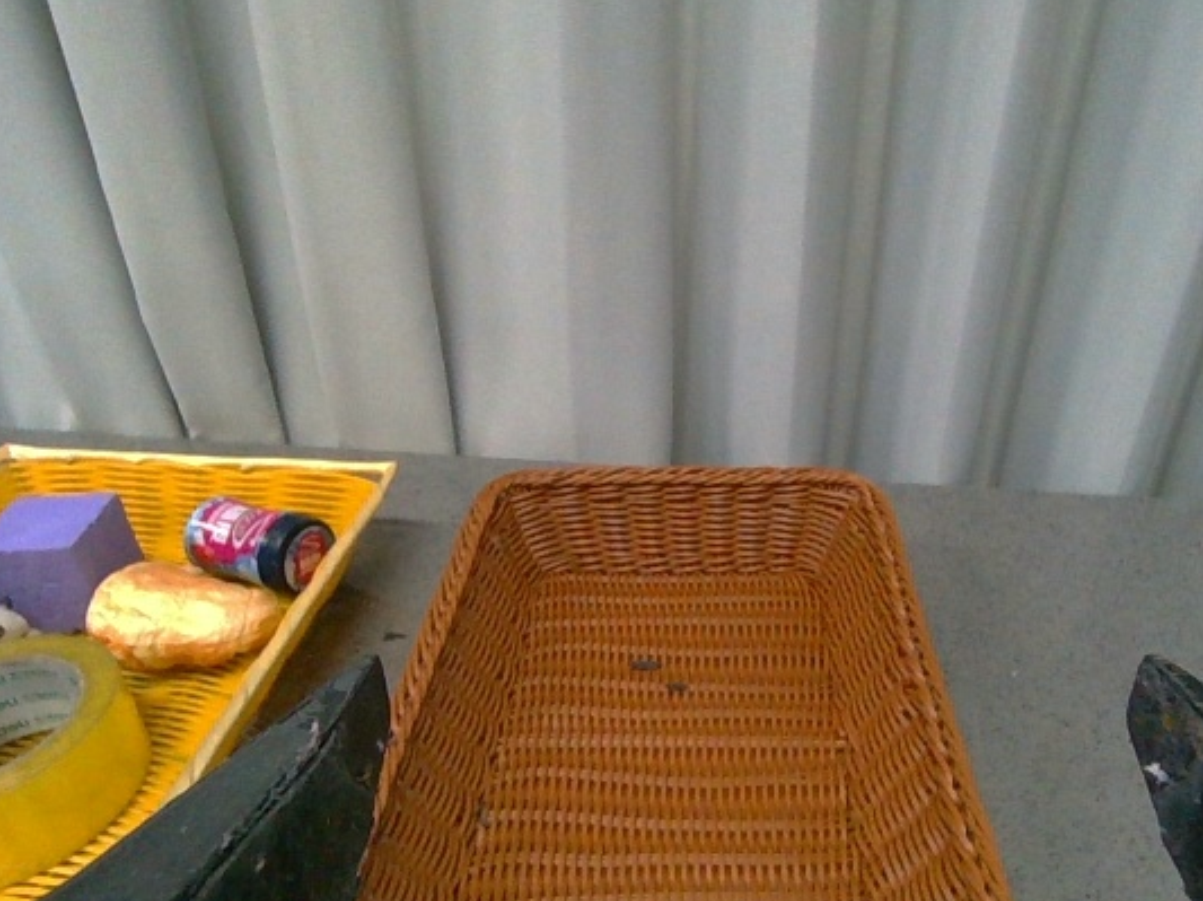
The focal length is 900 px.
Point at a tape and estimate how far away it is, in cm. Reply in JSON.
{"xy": [21, 816], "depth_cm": 37.4}
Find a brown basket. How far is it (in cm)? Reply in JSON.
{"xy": [678, 780], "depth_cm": 42.6}
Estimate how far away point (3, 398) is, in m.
0.761
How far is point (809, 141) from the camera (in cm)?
57.4
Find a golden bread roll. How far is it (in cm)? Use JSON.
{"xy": [161, 613], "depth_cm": 47.4}
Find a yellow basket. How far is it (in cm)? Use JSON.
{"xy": [202, 696], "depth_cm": 47.8}
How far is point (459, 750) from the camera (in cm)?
41.3
